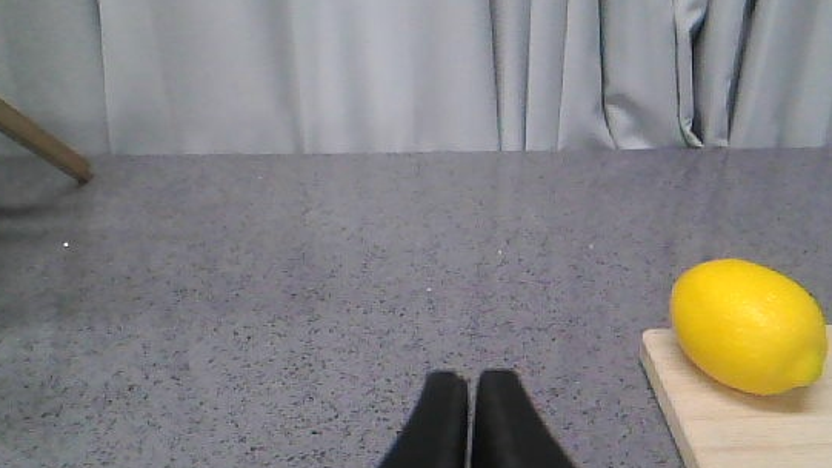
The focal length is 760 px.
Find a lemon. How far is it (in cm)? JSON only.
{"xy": [748, 325], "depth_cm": 38.9}
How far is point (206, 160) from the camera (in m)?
0.74
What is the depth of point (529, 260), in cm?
57.8
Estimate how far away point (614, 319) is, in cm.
51.1
